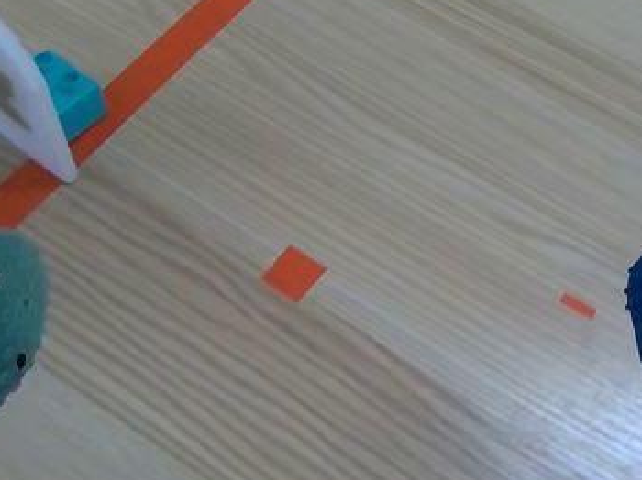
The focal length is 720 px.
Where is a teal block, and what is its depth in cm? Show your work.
Position in the image: (79, 105)
Edge pixels: (59, 55), (88, 125)
Size in pixels = sqrt((88 - 59)^2 + (125 - 55)^2) = 76 px
True size: about 3.3 cm
Depth = focal length * true size / size in pixels = 720 * 3.3 / 76 = 31.3 cm
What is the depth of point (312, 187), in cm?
31.8
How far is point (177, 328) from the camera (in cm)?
28.4
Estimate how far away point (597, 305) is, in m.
0.309
